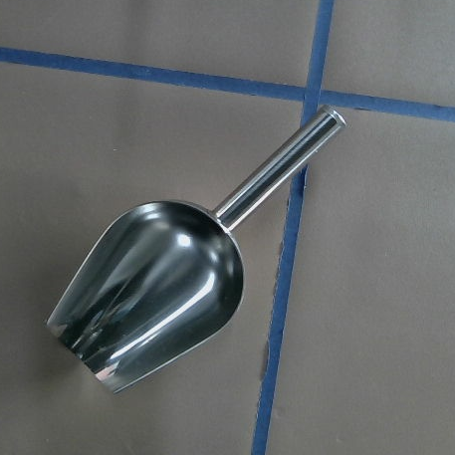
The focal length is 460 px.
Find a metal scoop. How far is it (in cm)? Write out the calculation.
Position in the image: (158, 283)
Endpoints: (81, 360), (335, 111)
Size in pixels = √((335 − 81)² + (360 − 111)²) = 356 px
Real size ≈ 23.6 cm
Depth = focal length × real size / size in pixels = 460 × 23.6 / 356 = 30.5 cm
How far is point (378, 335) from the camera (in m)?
0.332
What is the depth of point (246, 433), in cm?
33.8
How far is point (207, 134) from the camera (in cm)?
32.8
